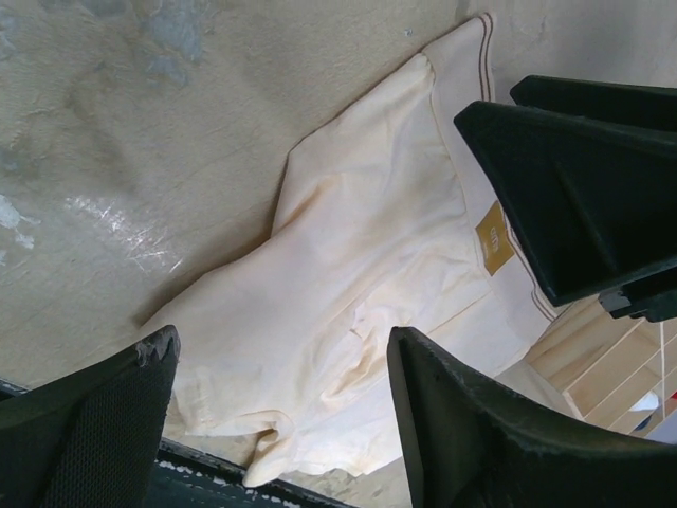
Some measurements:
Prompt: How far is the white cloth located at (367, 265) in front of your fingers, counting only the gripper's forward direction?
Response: approx. 9.0 cm

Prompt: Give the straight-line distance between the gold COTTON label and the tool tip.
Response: approx. 19.5 cm

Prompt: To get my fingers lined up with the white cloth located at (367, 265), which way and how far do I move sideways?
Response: right 3.7 cm

